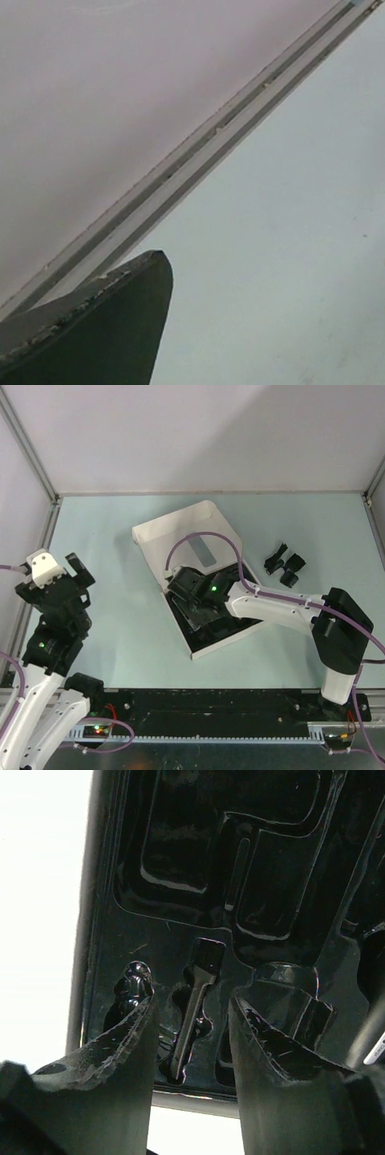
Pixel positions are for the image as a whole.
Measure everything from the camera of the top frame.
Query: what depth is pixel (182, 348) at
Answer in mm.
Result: 392 millimeters
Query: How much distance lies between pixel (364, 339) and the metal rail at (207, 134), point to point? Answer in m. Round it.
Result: 0.27 meters
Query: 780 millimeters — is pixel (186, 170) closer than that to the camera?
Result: yes
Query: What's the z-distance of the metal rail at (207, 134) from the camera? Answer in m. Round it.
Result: 0.55 meters
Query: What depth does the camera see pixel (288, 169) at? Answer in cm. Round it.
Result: 47 centimeters
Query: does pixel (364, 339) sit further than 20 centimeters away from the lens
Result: yes
